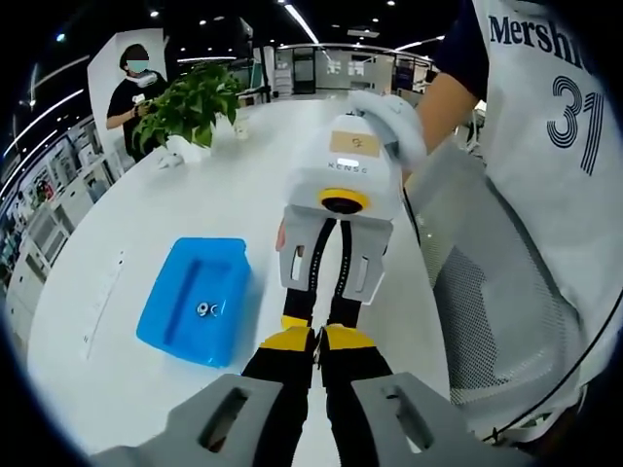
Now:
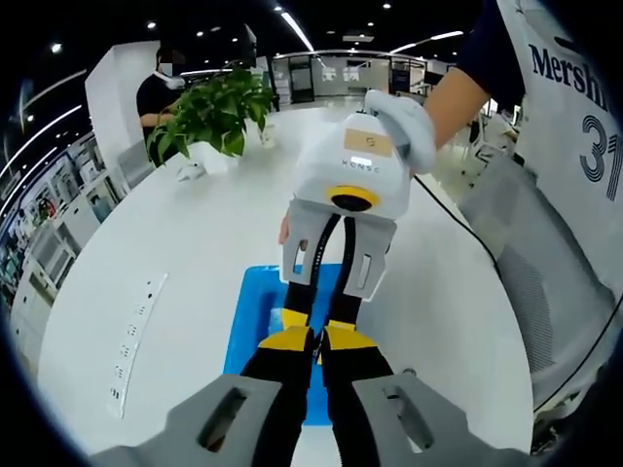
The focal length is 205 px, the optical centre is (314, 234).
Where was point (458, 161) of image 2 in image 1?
hidden
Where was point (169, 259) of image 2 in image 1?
[139, 234]
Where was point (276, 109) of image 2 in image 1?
[267, 100]
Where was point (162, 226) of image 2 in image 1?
[139, 207]
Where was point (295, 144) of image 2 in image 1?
[267, 136]
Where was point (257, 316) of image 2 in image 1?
[182, 279]
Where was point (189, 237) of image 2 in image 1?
[156, 217]
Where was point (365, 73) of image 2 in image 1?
[369, 68]
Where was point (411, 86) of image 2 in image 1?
[413, 84]
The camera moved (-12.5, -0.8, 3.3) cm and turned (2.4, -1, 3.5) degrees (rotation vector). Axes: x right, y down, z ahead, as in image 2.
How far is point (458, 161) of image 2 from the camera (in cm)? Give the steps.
In image 1: hidden, so can't triangulate
Estimated depth ~ 238.4 cm
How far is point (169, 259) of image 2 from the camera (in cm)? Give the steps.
In image 1: (139, 234)
Lens distortion: too large to triangulate
Estimated depth ~ 32.5 cm
